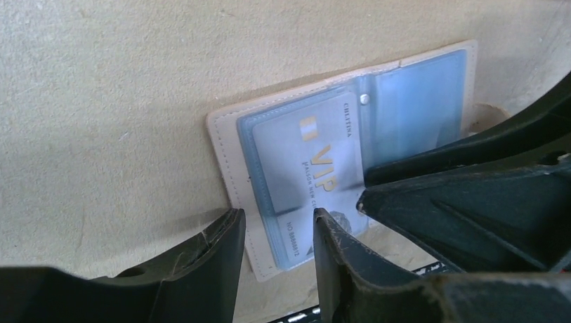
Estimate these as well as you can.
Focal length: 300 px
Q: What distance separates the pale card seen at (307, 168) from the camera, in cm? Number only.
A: 16.2
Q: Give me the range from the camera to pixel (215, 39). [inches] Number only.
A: 4.8
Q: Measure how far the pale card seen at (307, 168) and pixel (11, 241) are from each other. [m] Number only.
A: 0.130
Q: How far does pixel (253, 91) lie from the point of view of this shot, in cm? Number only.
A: 13.6
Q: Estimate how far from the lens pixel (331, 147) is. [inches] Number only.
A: 6.4
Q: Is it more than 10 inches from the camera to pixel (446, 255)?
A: No.
